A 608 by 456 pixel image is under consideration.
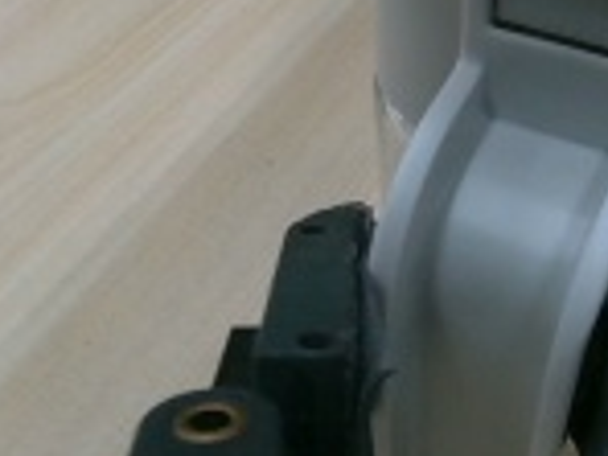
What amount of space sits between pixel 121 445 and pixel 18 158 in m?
0.085

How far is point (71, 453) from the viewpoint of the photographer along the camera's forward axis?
0.169 metres

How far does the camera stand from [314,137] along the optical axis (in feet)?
0.711

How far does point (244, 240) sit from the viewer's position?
7.78 inches

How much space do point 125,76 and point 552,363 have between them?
185 millimetres

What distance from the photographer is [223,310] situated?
0.186 metres

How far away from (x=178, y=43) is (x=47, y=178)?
55 mm

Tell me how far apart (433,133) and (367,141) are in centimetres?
14.2

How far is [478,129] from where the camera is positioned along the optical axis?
2.97 inches

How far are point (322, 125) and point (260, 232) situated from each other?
3.6cm

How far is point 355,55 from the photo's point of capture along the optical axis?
23.6cm

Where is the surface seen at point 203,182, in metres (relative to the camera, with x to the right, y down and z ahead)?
(-0.023, -0.011, 0.211)

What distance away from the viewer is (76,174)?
215mm

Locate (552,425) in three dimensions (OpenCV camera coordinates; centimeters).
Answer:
(2.2, 1.7, 7.7)

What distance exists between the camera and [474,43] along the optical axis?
0.244 feet

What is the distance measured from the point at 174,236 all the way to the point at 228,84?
51 mm

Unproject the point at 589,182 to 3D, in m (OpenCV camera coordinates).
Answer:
(0.024, -0.004, 0.072)

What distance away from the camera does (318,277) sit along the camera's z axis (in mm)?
88
